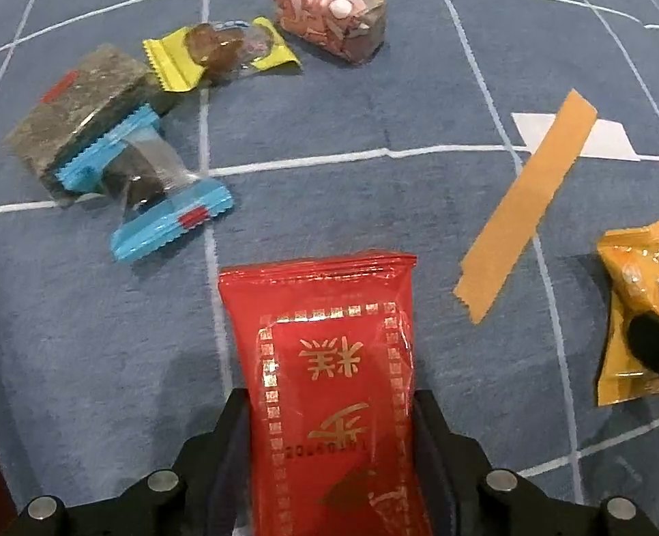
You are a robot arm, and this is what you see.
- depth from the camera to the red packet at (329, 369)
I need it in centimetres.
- Its depth is about 11.4 centimetres.
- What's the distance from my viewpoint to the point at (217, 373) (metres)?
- Estimated at 0.129 metres.
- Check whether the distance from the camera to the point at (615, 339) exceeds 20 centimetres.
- No
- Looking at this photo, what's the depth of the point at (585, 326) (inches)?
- Approximately 5.5 inches.
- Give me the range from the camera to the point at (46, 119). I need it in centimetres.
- That's 12.7 centimetres.
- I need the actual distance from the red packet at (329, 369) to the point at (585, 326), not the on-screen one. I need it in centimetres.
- 10.3 centimetres or so.
